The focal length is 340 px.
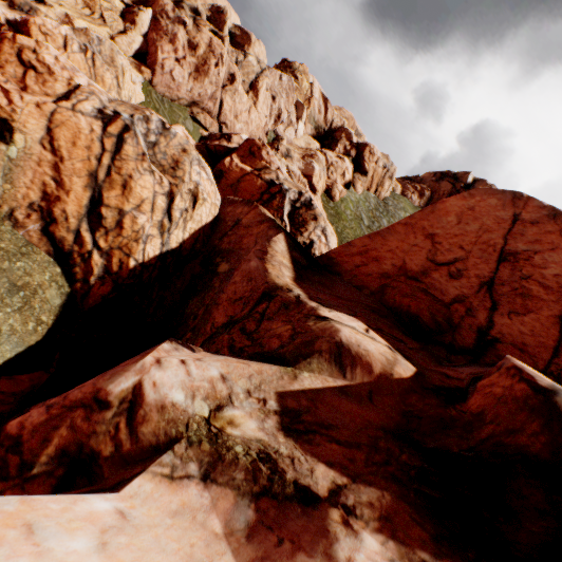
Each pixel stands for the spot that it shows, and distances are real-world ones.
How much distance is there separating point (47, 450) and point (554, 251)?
22.5 meters

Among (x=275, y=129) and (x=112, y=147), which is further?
(x=275, y=129)

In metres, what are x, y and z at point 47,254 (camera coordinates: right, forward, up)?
(-10.05, 13.93, 1.14)

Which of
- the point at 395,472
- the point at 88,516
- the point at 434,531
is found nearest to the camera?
the point at 88,516

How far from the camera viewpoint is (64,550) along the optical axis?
12.2ft

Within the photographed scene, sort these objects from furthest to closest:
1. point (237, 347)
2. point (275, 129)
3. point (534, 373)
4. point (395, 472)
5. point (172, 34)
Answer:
point (275, 129) → point (172, 34) → point (237, 347) → point (534, 373) → point (395, 472)

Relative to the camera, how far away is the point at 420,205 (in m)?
64.0

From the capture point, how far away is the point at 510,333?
16731 millimetres

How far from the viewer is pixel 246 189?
80.2ft

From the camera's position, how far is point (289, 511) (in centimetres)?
615

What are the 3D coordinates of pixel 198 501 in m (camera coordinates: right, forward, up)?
(-1.54, 5.96, -4.08)

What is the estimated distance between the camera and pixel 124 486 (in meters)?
5.62

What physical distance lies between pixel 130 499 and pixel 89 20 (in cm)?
3002

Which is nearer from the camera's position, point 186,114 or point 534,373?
point 534,373

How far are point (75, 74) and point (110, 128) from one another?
3179 millimetres

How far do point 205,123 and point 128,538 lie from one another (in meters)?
29.6

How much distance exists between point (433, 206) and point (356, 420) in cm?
1721

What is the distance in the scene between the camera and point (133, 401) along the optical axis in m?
7.09

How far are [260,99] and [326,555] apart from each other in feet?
118

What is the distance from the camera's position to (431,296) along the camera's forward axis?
19580 millimetres

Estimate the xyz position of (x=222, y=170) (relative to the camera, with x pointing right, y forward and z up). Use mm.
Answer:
(-4316, 24693, 7944)

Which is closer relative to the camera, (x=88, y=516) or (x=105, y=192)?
(x=88, y=516)

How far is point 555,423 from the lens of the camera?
26.4ft
